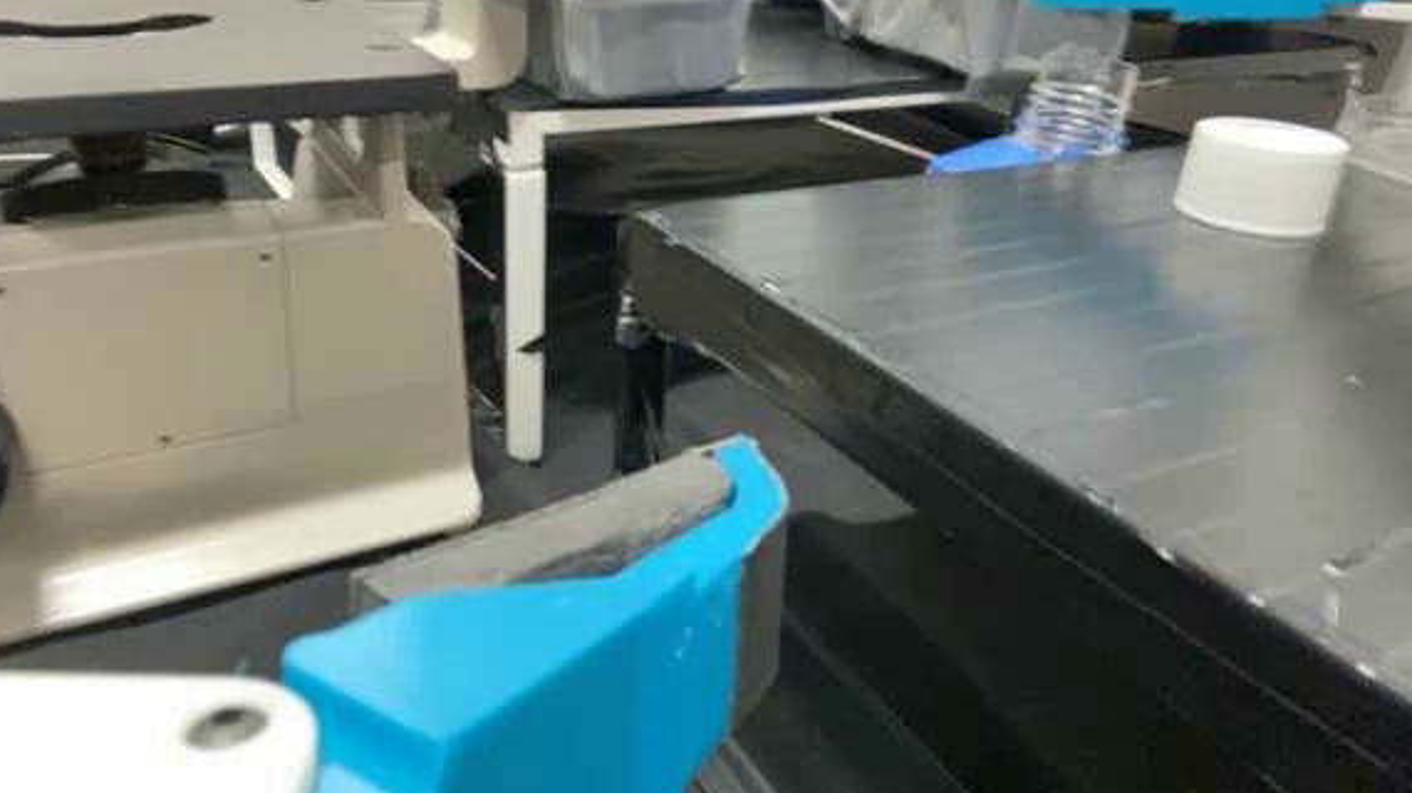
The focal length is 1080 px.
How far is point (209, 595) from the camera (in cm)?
38.2
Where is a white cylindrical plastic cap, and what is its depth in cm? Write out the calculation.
Position in the image: (1257, 174)
Endpoints: (1247, 231), (1274, 123)
Apparent size = sqrt((1274 - 1247)^2 + (231 - 123)^2) = 111 px
Real size: about 3.2 cm
Depth = focal length * real size / apparent size = 1080 * 3.2 / 111 = 31.1 cm
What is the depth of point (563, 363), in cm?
53.0
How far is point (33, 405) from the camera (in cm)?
34.5
